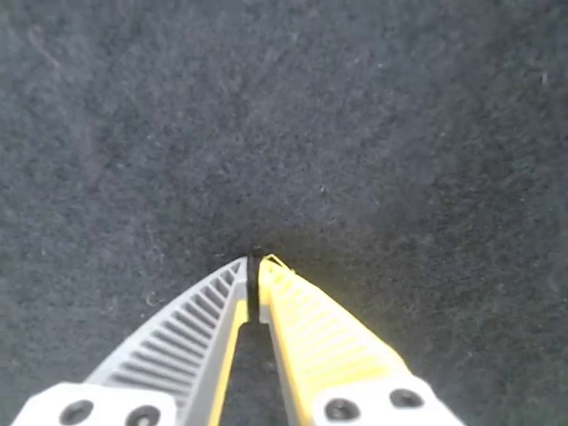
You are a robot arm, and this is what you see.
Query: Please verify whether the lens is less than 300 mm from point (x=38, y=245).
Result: Yes.
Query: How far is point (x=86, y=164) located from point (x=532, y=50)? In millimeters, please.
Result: About 107 mm.
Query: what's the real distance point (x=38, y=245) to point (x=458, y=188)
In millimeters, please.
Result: About 112 mm.
